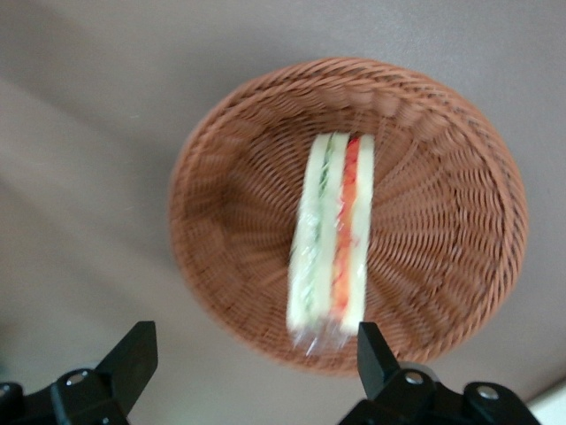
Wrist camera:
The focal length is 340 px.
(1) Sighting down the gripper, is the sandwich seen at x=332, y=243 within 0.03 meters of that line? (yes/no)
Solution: no
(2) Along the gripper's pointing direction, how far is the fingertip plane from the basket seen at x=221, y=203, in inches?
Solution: about 7.0 inches
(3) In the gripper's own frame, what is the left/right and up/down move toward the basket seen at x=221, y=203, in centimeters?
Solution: 4.9 centimeters left / 3.7 centimeters up
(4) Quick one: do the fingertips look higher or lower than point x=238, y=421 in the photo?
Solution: higher
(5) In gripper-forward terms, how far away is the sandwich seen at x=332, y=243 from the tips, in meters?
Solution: about 0.081 meters
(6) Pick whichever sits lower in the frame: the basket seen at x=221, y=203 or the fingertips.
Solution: the fingertips
